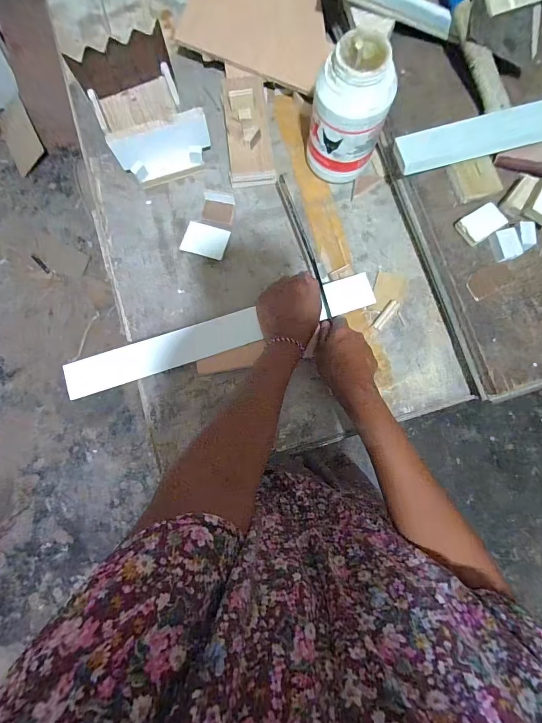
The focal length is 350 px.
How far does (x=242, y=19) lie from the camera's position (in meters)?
0.542

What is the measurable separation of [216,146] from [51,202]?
1.373 m

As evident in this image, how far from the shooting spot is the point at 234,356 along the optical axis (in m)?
0.466

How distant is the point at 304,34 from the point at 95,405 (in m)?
1.289

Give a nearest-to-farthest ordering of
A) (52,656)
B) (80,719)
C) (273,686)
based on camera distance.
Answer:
1. (80,719)
2. (52,656)
3. (273,686)

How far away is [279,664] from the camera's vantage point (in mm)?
188

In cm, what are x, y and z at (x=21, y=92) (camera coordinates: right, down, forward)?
(-106.5, -114.4, 148.6)

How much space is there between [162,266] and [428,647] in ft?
1.688

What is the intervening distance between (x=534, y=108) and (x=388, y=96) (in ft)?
0.690

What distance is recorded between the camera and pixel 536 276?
0.458 m

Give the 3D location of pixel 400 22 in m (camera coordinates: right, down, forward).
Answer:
(0.184, -0.481, 0.495)

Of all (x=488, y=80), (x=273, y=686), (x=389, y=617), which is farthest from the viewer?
(x=488, y=80)

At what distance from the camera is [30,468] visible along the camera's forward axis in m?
1.333

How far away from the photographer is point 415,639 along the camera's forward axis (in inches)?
8.72

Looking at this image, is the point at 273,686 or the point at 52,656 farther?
the point at 273,686

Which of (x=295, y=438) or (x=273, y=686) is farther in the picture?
(x=295, y=438)

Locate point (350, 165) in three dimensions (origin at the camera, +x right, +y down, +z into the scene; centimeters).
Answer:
(11.3, -27.8, 49.4)

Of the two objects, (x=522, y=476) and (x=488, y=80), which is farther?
(x=522, y=476)

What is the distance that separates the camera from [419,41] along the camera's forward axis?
49.9 centimetres

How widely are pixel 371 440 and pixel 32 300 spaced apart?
1.555 m

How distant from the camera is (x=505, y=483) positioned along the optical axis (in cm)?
129.8

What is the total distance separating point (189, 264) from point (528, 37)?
1.924ft

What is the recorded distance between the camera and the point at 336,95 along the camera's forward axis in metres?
0.405
